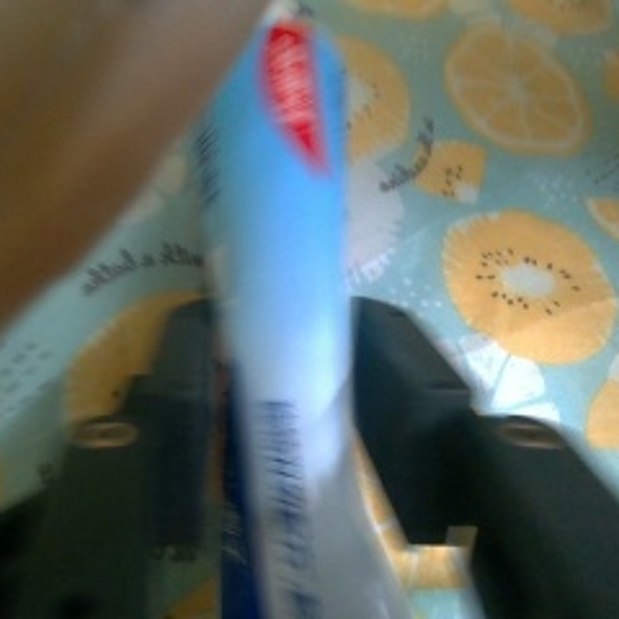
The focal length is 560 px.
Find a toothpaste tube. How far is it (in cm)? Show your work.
Pixel: (266, 137)
Endpoints: (222, 332), (350, 317)
Span in pixels = √((350 - 222)² + (332 - 317)²) = 129 px
Actual span ≈ 2.0 cm
Depth = focal length · actual span / span in pixels = 560 · 2.0 / 129 = 8.7 cm
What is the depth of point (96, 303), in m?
0.126
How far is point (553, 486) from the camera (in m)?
0.061
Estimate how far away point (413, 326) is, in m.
0.092
